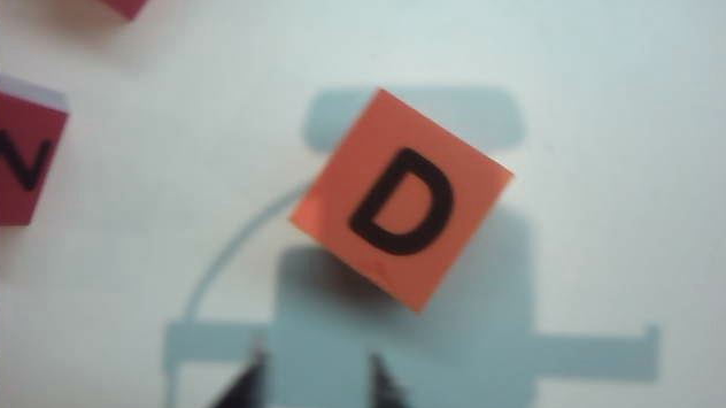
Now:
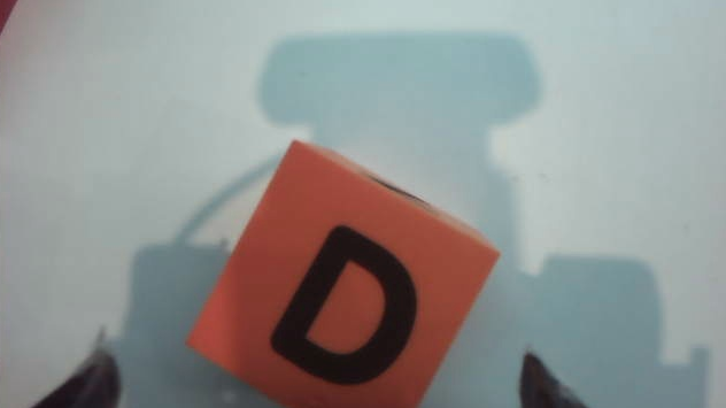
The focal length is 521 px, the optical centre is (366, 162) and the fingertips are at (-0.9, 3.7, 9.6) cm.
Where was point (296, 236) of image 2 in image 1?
[373, 152]
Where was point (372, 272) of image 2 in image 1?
[424, 180]
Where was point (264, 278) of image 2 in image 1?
[348, 179]
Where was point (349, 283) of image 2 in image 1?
[407, 186]
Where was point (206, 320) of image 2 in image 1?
[304, 204]
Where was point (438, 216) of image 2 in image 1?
[474, 146]
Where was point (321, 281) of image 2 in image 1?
[387, 183]
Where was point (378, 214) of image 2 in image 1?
[432, 141]
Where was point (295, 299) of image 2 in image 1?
[368, 195]
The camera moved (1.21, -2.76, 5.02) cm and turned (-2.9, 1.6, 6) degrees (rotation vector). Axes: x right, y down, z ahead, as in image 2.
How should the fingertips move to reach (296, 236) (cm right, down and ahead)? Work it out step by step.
In image 1: (373, 152)
Lens distortion: small
With the camera's turn undone = (373, 152) rotated by (2.9, -1.6, -6) degrees = (356, 126)
Shift in y = 126 − 236 = -110 px
Pixels from centre = 126 − 162 = -36 px
Depth = (focal length × move down − pixels from centre × move ahead) / shift = (521 × (-2.76) − (-36) × 5.02) / (-110) = (-1437.96 − (-180.72)) / (-110) = -1257.24 / (-110) = 11.4 cm
Right of the camera = (x − centre x) × depth / focal length = (296 − 366) × 11.4 / 521 = -1.5 cm
Down from the camera = (y − centre y) × depth / focal length = (236 − 162) × 11.4 / 521 = 1.6 cm
Offset = (right, down, depth) − fingertips = (-1.5, 1.6, 11.4) − (-0.9, 3.7, 9.6) = (-0.6, -2.1, 1.8) cm
Between the fingers? no
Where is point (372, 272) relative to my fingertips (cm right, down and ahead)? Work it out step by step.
In image 1: (424, 180)
Lens distortion: small
With the camera's turn undone = (424, 180) rotated by (2.9, -1.6, -6) degrees = (410, 148)
Shift in y = 148 − 272 = -124 px
Pixels from centre = 148 − 162 = -14 px
Depth = (focal length × move down − pixels from centre × move ahead) / shift = (521 × (-2.76) − (-14) × 5.02) / (-124) = (-1437.96 − (-70.28)) / (-124) = -1367.68 / (-124) = 11.0 cm
Right of the camera = (x − centre x) × depth / focal length = (372 − 366) × 11.0 / 521 = 0.1 cm
Down from the camera = (y − centre y) × depth / focal length = (272 − 162) × 11.0 / 521 = 2.3 cm
Offset = (right, down, depth) − fingertips = (0.1, 2.3, 11.0) − (-0.9, 3.7, 9.6) = (1.0, -1.4, 1.4) cm
Between the fingers? no
